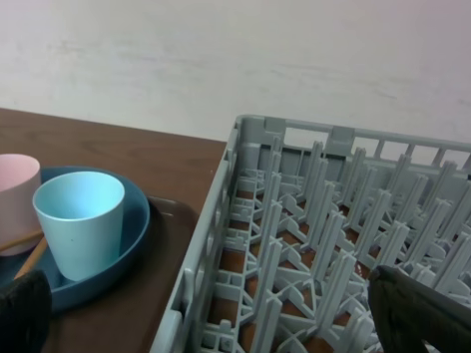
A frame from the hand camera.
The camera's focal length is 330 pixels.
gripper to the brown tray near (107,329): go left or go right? left
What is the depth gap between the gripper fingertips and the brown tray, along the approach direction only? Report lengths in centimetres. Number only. 11.9
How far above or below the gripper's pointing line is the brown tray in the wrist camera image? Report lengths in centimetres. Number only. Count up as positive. -15.4
